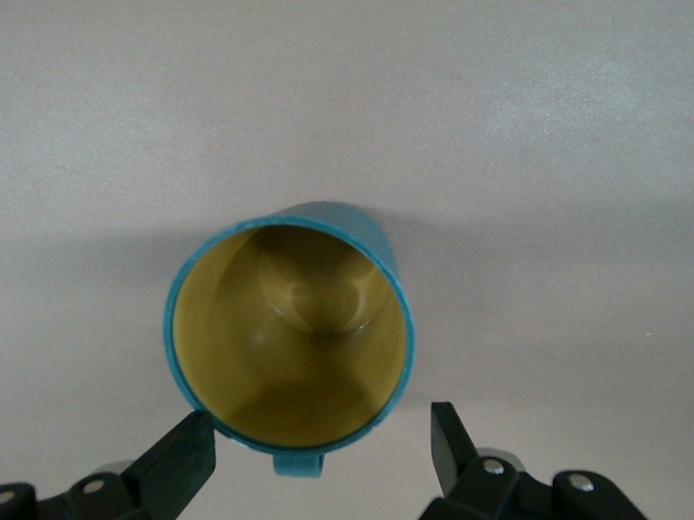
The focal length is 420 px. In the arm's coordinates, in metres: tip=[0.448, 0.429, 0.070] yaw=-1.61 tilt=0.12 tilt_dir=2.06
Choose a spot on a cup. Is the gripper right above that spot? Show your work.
Cup: pixel (288, 329)
Going straight down, the gripper lands at: (322, 414)
Offset right in the image ~ -0.023 m
Offset up in the image ~ 0.018 m
Image right, in the arm's axes = (cos(yaw), sin(yaw)) = (cos(-1.61), sin(-1.61)) = (-0.039, -0.999)
Image up, in the arm's axes = (-sin(yaw), cos(yaw)) = (0.999, -0.039)
Move = offset right * image right + offset up * image up = -0.023 * (-0.039, -0.999) + 0.018 * (0.999, -0.039) = (0.019, 0.022) m
Goal = tip + move = (0.448, 0.429) + (0.019, 0.022) = (0.467, 0.451) m
Length of the move = sqrt(0.019**2 + 0.022**2) = 0.029 m
Lined up (within 0.02 m)? 0.029 >= 0.02, so no
